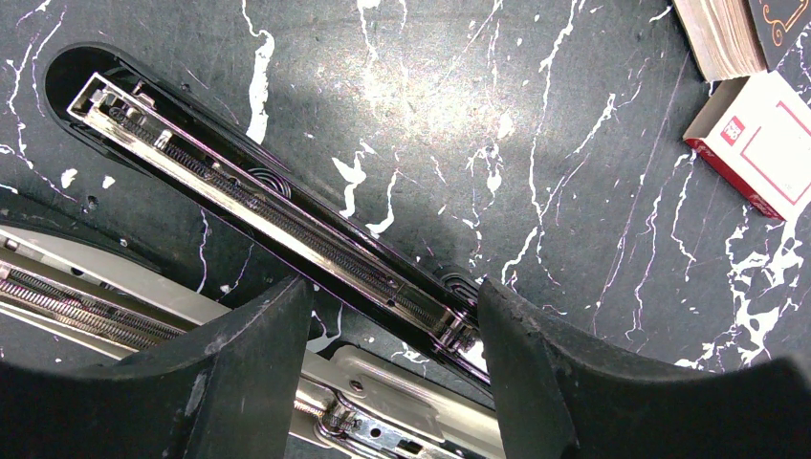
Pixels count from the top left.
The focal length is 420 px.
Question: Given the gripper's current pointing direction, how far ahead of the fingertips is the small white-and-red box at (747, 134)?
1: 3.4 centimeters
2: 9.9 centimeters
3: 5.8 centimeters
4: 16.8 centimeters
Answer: 3

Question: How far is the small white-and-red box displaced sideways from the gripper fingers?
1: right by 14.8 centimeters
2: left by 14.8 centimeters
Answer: 1

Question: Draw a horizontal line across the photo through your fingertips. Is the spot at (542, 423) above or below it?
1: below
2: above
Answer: 1

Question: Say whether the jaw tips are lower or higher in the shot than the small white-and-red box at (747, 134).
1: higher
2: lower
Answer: 2

